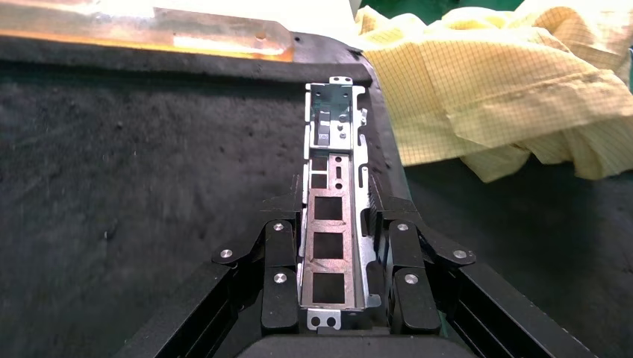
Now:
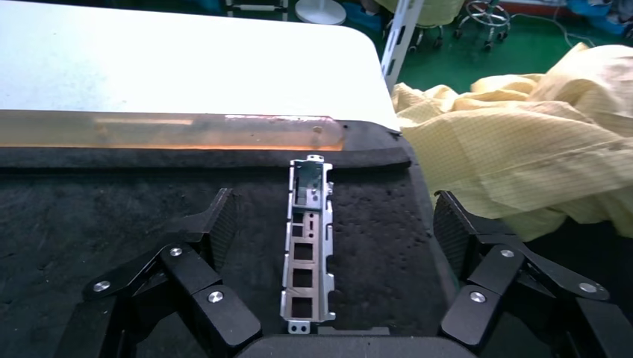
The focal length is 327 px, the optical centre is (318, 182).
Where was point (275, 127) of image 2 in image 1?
[206, 27]
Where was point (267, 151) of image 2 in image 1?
[193, 54]
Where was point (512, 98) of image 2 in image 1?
[485, 28]
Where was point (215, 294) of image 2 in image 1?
on the gripper
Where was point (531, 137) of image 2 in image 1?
[505, 66]
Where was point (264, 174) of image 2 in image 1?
[189, 83]
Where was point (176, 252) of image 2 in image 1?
on the gripper
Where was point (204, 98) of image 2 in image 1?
out of view
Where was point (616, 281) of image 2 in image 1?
[566, 223]
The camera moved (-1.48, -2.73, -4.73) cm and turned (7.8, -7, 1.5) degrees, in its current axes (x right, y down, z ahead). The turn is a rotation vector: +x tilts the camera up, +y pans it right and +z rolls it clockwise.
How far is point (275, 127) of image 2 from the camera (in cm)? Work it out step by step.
Same point in image 1: (206, 27)
Lens distortion: small
Corrected for the turn = (206, 27) rotated by (-7.8, 7, -1.5) degrees = (250, 85)
Disparity in y = 85 - 127 = -42 px
Pixels from centre = 85 - 182 = -97 px
Depth = (focal length · move down - pixels from centre · move ahead) / disparity = (327 · (-2.73) - (-97) · (-4.73)) / (-42) = (-892.71 - 458.81) / (-42) = -1351.52 / (-42) = 32.2 cm
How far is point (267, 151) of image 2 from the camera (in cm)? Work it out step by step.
Same point in image 1: (193, 54)
Lens distortion: small
Corrected for the turn = (193, 54) rotated by (-7.8, 7, -1.5) degrees = (239, 109)
Disparity in y = 109 - 151 = -42 px
Pixels from centre = 109 - 182 = -73 px
Depth = (focal length · move down - pixels from centre · move ahead) / disparity = (327 · (-2.73) - (-73) · (-4.73)) / (-42) = (-892.71 - 345.29) / (-42) = -1238 / (-42) = 29.5 cm
